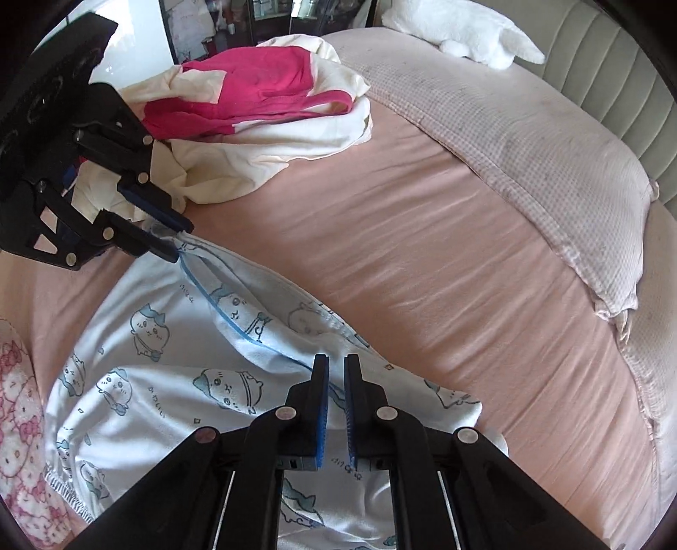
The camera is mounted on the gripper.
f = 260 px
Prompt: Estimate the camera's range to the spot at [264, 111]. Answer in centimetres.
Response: 20.8 cm

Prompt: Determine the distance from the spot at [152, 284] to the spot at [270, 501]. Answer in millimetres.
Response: 185 mm

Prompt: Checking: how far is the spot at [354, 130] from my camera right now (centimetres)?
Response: 21.9 cm

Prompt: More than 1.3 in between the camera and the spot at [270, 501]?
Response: Yes

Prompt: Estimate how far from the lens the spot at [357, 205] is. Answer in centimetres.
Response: 20.3 cm

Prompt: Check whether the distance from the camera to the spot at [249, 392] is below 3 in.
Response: No

